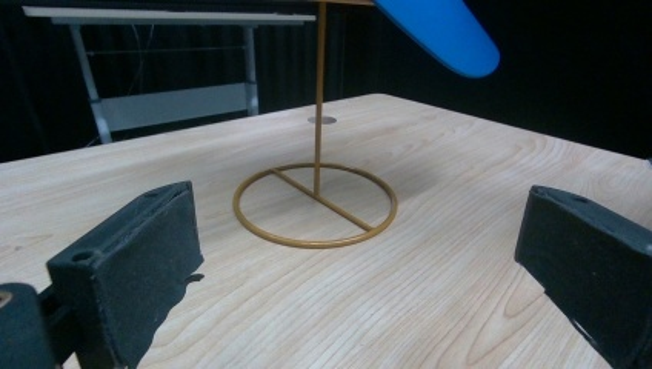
From the lens, point <117, 89> is about 1584 mm away.
Point <160, 297> is at a depth of 73 mm.
Point <535, 182> is at a depth of 384 mm.
